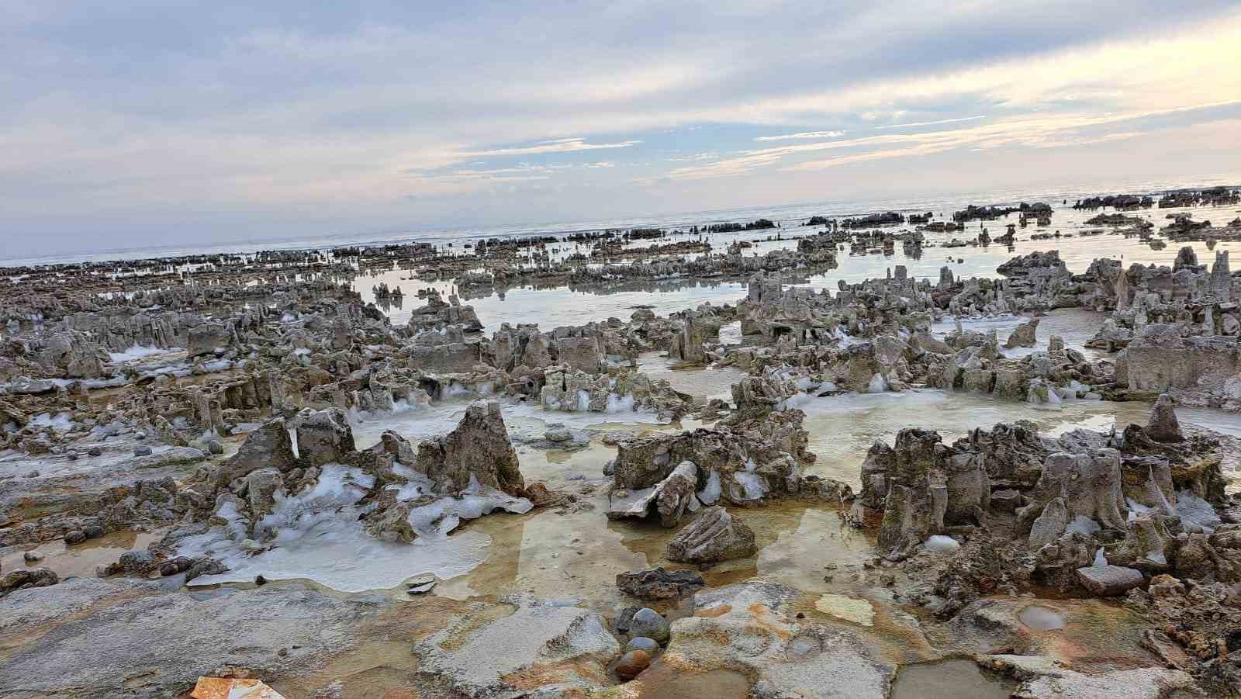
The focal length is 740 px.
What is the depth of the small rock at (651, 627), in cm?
475.2
